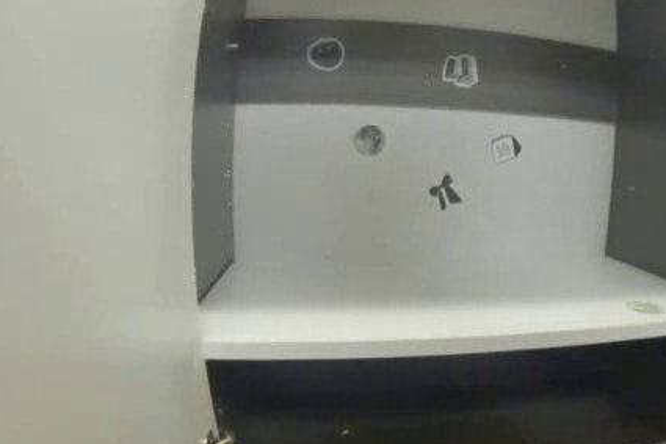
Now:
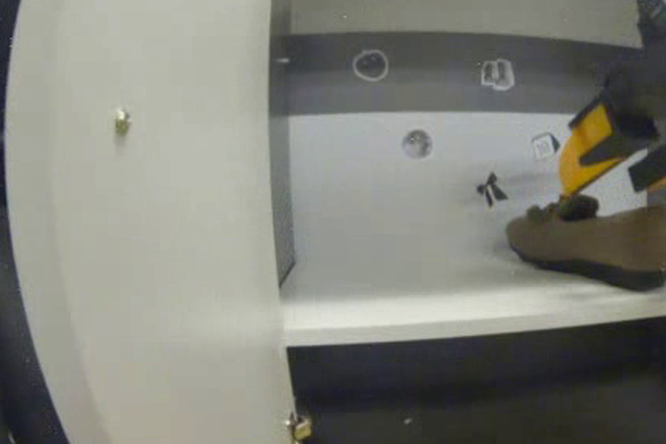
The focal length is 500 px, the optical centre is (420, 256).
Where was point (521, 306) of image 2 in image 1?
[465, 325]
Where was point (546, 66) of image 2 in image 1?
[513, 64]
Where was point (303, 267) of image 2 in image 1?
[237, 270]
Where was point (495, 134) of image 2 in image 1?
[454, 133]
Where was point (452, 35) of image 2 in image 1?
[415, 27]
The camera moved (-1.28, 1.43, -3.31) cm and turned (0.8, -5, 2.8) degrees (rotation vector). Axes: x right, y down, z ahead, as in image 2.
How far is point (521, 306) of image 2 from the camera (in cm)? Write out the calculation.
In image 1: (465, 325)
Lens distortion: too large to triangulate
Depth ≈ 38.7 cm
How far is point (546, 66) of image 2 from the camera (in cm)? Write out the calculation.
In image 1: (513, 64)
Lens distortion: too large to triangulate
Depth ≈ 56.6 cm
